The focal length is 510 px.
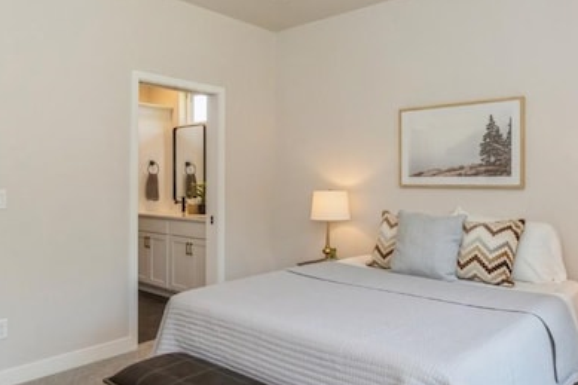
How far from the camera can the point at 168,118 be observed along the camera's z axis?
5.63 metres

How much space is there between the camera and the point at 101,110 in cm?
347

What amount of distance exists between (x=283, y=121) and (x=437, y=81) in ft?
5.09

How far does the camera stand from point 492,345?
1909 millimetres

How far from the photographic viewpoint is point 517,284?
2.96m

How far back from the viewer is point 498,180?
3399 mm

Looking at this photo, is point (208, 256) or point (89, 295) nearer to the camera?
point (89, 295)

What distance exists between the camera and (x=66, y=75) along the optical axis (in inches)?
128

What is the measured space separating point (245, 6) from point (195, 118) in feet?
5.62

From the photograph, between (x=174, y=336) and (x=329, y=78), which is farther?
(x=329, y=78)

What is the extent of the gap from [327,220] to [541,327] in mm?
2058

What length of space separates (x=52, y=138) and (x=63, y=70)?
452 mm

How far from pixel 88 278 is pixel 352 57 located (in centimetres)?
266

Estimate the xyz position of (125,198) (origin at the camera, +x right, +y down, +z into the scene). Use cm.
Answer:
(-117, 4, 362)

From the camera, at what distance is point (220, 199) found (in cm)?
433

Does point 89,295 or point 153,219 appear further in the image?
point 153,219

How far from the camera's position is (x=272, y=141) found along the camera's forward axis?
4.77 meters

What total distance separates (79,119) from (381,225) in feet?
7.40

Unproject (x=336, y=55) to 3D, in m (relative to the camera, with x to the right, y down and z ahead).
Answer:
(0.40, -1.18, 4.31)

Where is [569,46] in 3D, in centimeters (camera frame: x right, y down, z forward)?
(172, -90, 311)

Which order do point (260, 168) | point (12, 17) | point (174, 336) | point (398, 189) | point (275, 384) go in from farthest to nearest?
point (260, 168)
point (398, 189)
point (12, 17)
point (174, 336)
point (275, 384)

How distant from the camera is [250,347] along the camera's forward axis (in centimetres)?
214

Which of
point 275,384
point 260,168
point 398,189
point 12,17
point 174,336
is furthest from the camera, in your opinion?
point 260,168
